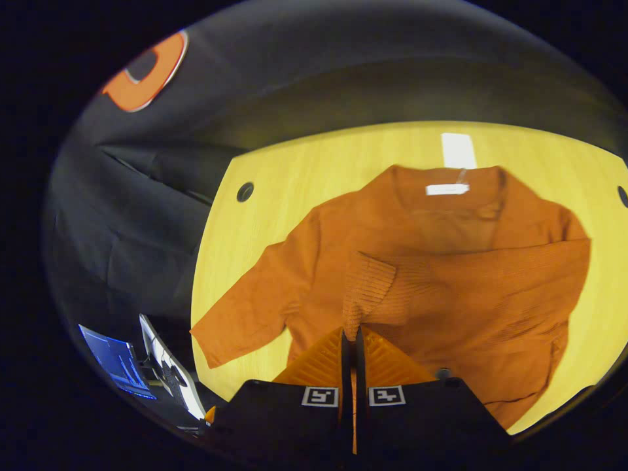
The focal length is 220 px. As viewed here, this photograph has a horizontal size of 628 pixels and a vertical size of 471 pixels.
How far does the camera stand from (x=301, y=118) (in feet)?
1.157

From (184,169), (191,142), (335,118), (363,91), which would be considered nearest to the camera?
(363,91)

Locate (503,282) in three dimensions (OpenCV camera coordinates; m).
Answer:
(0.218, 0.063, 0.166)

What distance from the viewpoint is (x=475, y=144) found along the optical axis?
0.824 ft

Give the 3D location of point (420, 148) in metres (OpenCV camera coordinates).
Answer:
(0.177, -0.174, 0.301)

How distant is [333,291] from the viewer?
291mm

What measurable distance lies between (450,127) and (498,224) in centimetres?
23.3

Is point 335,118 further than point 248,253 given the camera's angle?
No

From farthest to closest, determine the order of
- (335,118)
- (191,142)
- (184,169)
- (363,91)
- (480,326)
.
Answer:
(184,169)
(191,142)
(335,118)
(363,91)
(480,326)

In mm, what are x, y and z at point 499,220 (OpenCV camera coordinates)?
(244, -25, 199)

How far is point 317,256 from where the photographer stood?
0.326m

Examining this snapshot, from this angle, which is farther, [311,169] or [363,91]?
[311,169]

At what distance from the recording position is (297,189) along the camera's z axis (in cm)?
40.3

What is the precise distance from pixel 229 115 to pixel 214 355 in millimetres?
584

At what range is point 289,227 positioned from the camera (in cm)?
38.0

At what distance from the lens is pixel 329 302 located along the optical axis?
28.7 cm

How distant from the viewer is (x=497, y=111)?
0.648 ft

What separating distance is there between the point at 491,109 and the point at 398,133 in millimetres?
197

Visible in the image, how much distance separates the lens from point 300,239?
347mm

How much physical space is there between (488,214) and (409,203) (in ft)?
0.386

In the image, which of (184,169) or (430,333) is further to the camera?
(184,169)

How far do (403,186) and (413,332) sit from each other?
22.5 cm

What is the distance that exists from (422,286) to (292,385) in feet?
0.618
